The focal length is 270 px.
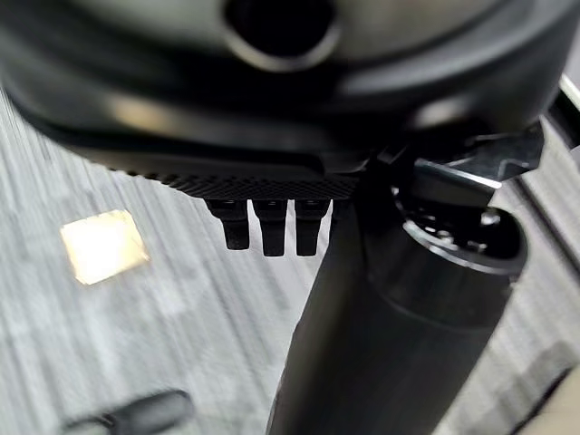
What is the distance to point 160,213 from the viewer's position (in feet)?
2.069

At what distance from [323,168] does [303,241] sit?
4.18 inches

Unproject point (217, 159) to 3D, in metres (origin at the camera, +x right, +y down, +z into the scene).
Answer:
(-0.018, -0.015, 0.059)

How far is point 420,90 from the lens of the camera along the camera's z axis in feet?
0.154

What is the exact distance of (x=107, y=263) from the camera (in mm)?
586

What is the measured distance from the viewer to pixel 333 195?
0.087m

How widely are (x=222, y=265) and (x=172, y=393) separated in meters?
0.264

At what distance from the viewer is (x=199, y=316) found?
0.592 metres

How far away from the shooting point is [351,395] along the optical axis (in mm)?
71

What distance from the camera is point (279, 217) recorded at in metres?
0.146

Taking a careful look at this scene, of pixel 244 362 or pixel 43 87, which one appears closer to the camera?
pixel 43 87

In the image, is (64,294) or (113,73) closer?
(113,73)

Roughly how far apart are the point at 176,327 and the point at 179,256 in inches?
5.95

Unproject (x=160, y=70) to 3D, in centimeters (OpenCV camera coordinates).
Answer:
(-2.3, -2.5, 4.4)

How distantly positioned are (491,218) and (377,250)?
27 millimetres

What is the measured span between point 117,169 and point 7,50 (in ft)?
0.089

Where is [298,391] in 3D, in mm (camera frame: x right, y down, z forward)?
(-1, 51, 86)

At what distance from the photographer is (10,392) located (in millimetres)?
494

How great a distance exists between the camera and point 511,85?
4.7 cm

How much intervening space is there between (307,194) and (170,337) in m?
0.604
